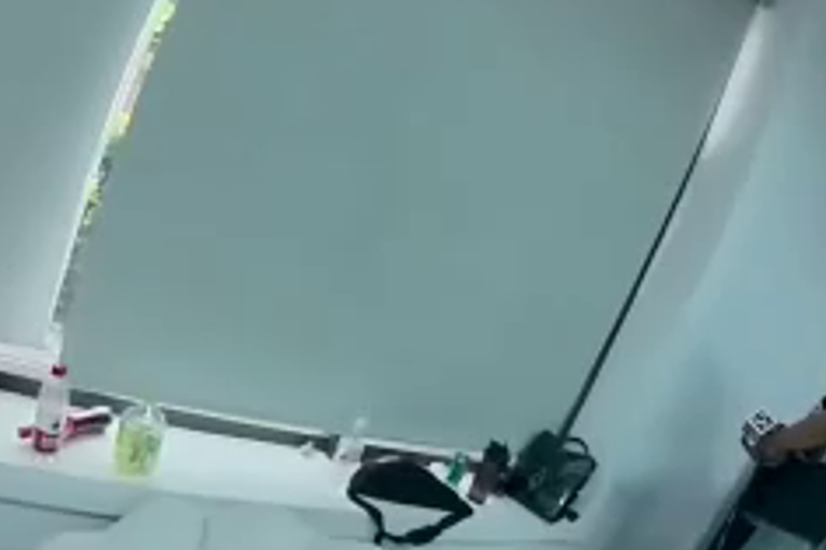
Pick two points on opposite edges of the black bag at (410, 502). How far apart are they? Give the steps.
True size ~ 29.4 cm
Edges: (384, 460), (433, 540)
Size in pixels = sqrt((433 - 384)**2 + (540 - 460)**2) = 94 px
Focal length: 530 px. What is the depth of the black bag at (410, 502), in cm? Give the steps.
Distance = focal length * true size / size in pixels = 530 * 29.4 / 94 = 165.8 cm
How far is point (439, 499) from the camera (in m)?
1.633
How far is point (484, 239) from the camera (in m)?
1.559
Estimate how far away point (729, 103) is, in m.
1.861
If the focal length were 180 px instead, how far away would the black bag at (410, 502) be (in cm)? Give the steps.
Distance = focal length * true size / size in pixels = 180 * 29.4 / 94 = 56.3 cm
